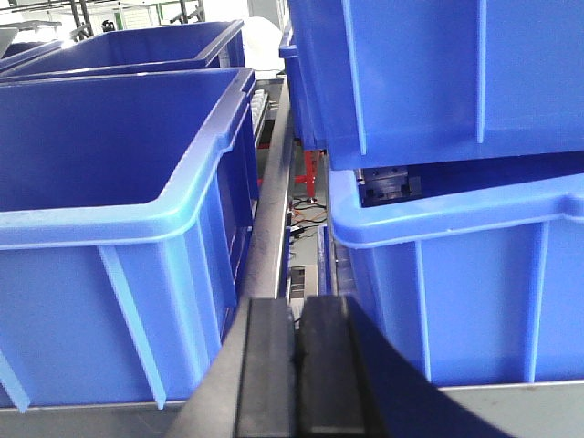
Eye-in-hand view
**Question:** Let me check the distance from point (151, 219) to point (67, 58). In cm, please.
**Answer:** 79.0 centimetres

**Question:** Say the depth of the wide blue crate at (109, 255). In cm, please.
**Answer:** 25.2 centimetres

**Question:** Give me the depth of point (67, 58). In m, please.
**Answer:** 0.880 metres

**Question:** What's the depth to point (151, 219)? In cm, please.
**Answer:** 23.8 centimetres

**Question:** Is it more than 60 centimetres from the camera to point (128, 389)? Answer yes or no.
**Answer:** no

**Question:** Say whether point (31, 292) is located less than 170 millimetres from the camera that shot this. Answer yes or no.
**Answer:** no

